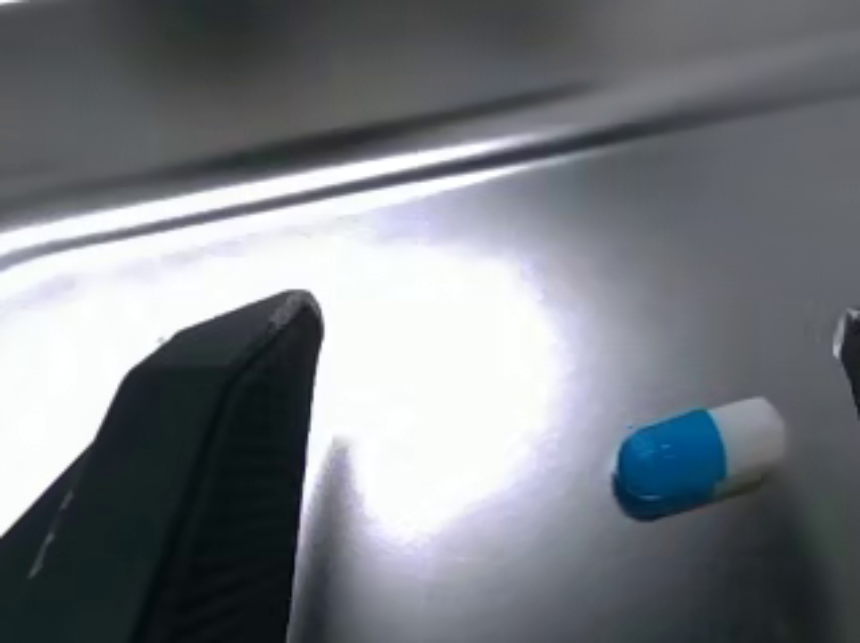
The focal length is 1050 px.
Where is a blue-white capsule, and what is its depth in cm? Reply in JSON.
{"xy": [703, 456], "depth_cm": 11.2}
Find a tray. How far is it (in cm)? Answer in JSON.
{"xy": [585, 116], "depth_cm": 13.2}
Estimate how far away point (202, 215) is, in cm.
12.6
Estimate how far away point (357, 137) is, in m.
0.13
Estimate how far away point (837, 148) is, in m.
0.14
